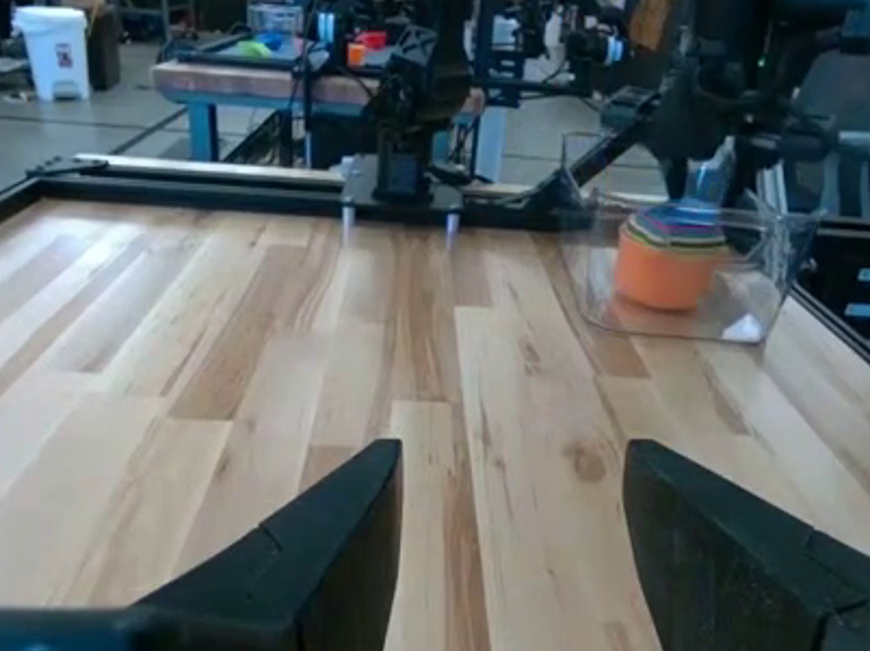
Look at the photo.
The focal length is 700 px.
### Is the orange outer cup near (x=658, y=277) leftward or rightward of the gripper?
right

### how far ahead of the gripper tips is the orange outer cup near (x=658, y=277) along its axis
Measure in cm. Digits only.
41.3

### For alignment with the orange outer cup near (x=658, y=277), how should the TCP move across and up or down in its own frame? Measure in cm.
13.7 to the right, 7.1 down

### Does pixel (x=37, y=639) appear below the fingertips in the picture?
yes

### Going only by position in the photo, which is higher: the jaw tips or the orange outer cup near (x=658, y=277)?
the orange outer cup near (x=658, y=277)

